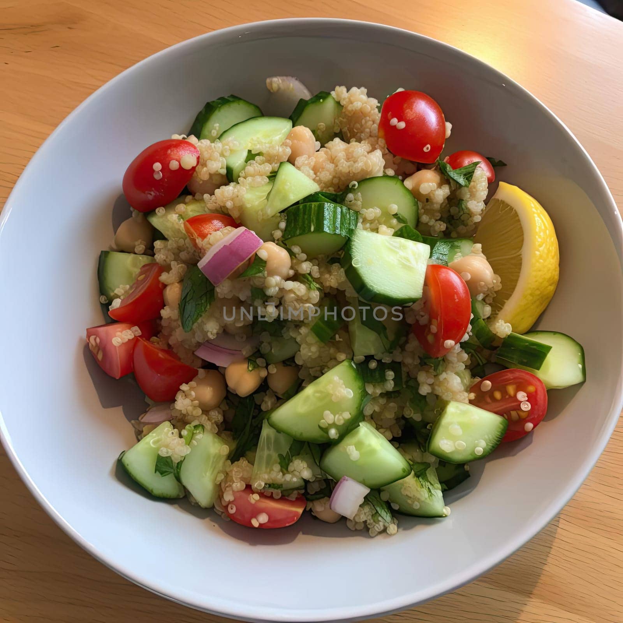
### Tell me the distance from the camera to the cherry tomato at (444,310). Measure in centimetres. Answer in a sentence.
From where the picture was taken, the cherry tomato at (444,310) is about 28.0cm away.

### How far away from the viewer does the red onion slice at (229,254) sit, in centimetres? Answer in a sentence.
Seen from the camera, the red onion slice at (229,254) lies at a depth of 27.8cm.

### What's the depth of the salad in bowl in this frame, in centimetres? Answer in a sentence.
The distance between the lens and the salad in bowl is 29.6cm.

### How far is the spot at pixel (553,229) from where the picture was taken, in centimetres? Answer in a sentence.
The range from the camera to the spot at pixel (553,229) is 31.7cm.

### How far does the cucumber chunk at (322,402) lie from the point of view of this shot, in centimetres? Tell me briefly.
The cucumber chunk at (322,402) is at a depth of 28.1cm.

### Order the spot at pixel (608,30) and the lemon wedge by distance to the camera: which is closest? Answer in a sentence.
Of the spot at pixel (608,30) and the lemon wedge, the one in front from the camera's view is the lemon wedge.

